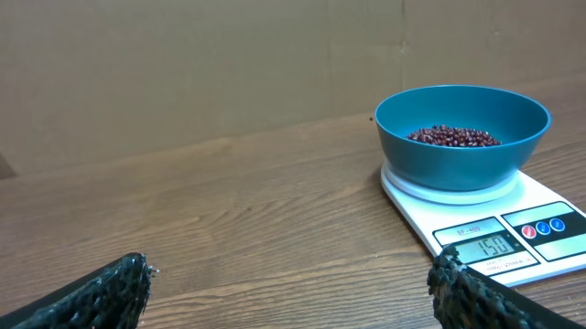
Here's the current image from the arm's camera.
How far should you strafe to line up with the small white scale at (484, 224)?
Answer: 7.2 inches right, roughly.
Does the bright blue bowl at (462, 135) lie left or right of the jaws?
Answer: Looks like right.
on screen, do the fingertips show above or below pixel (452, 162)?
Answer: The fingertips appear below pixel (452, 162) in the image.
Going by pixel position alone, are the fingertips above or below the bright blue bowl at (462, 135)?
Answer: In the photo, the fingertips are below the bright blue bowl at (462, 135).
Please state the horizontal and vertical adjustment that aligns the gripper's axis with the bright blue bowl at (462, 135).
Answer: Move the gripper 8.1 inches right and 2.1 inches down.
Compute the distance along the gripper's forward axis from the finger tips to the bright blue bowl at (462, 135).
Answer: 10.6 inches forward.
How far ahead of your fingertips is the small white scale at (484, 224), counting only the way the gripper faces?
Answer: 6.3 inches or so.
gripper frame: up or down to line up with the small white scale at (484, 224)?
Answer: It's down.
